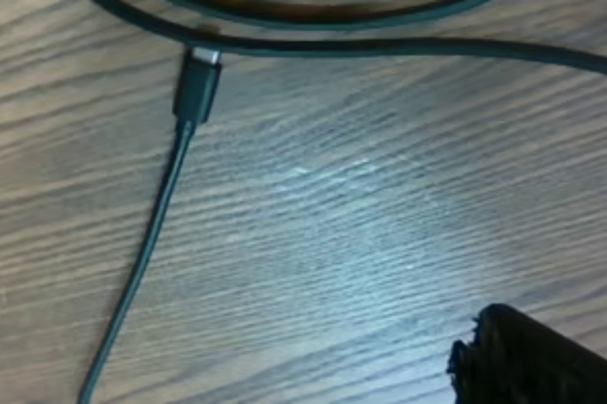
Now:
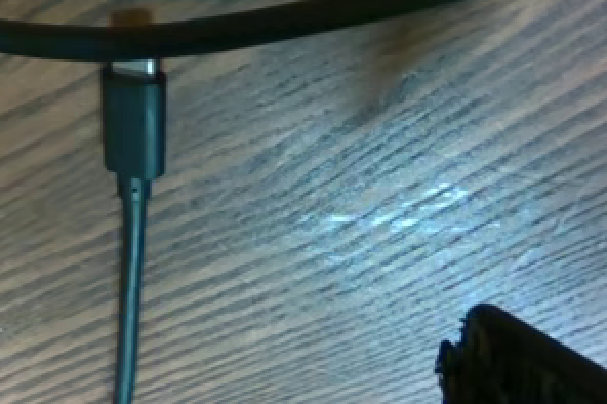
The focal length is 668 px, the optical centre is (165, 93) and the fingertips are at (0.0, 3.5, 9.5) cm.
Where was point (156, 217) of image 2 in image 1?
[191, 150]
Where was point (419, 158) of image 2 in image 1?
[353, 142]
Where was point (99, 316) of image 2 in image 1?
[137, 209]
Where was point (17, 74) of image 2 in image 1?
[133, 47]
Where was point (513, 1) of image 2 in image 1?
[419, 62]
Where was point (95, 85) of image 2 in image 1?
[177, 62]
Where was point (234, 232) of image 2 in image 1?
[236, 168]
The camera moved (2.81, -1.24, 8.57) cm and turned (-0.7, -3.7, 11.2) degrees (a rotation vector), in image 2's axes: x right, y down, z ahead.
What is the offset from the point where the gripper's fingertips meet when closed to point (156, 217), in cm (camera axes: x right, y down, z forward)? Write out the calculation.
In image 1: (191, 150)
Lens distortion: small
Corrected for the turn = (191, 150) rotated by (0.7, 3.7, -11.2) degrees = (244, 132)
Shift in x = 244 - 156 = 88 px
Pixels from centre = 244 - 165 = 79 px
Depth = (focal length * move right - pixels from centre * move ahead) / shift = (668 * 2.81 - 79 * 8.57) / 88 = (1877.08 - 677.03) / 88 = 1200.05 / 88 = 13.6 cm
Right of the camera = (x - centre x) * depth / focal length = (156 - 165) * 13.6 / 668 = -0.2 cm
Down from the camera = (y - centre y) * depth / focal length = (217 - 93) * 13.6 / 668 = 2.5 cm
Offset = (right, down, depth) - fingertips = (-0.2, 2.5, 13.6) - (0.0, 3.5, 9.5) = (-0.2, -1.0, 4.1) cm
Would closing now pinch that exact spot? no
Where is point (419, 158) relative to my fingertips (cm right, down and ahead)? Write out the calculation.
In image 1: (353, 142)
Lens distortion: small
Corrected for the turn = (353, 142) rotated by (0.7, 3.7, -11.2) degrees = (405, 92)
Shift in y = 92 - 158 = -66 px
Pixels from centre = 92 - 93 = -1 px
Depth = (focal length * move down - pixels from centre * move ahead) / shift = (668 * (-1.24) - (-1) * 8.57) / (-66) = (-828.32 - (-8.57)) / (-66) = -819.75 / (-66) = 12.4 cm
Right of the camera = (x - centre x) * depth / focal length = (419 - 165) * 12.4 / 668 = 4.7 cm
Down from the camera = (y - centre y) * depth / focal length = (158 - 93) * 12.4 / 668 = 1.2 cm
Offset = (right, down, depth) - fingertips = (4.7, 1.2, 12.4) - (0.0, 3.5, 9.5) = (4.7, -2.3, 2.9) cm
Would closing now pinch that exact spot? no
